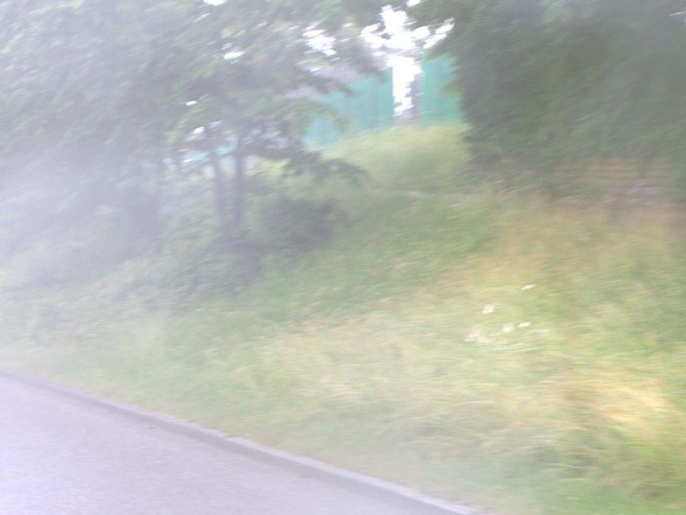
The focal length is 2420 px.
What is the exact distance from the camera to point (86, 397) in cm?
2275

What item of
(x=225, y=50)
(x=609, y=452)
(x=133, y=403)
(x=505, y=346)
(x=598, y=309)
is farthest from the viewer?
(x=225, y=50)

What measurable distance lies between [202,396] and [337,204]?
10.5 metres

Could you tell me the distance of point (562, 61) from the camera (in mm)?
36907

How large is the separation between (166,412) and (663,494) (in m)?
9.06

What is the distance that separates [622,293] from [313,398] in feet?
7.98

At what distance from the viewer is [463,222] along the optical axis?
2686 cm

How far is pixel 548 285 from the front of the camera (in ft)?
63.2

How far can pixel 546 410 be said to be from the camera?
1406cm

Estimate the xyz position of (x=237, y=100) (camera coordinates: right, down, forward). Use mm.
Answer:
(-1241, -1842, 28709)

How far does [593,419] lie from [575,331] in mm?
3181

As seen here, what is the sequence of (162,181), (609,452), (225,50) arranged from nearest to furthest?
(609,452) → (225,50) → (162,181)

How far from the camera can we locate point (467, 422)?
15.0 m

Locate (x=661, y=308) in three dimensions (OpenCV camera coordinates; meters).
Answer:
(2.29, 0.37, 17.34)

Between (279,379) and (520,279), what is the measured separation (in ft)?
7.32

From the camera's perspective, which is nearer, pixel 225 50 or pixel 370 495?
pixel 370 495

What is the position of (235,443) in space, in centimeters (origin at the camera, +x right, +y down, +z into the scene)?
(-77, 134, 1752)

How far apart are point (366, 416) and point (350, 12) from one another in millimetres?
14377

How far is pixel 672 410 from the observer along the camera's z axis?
40.5 ft

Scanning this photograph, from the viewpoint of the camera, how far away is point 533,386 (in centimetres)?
1454

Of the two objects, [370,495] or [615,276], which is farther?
[615,276]

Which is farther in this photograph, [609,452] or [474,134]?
[474,134]

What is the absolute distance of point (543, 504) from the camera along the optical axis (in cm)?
1220
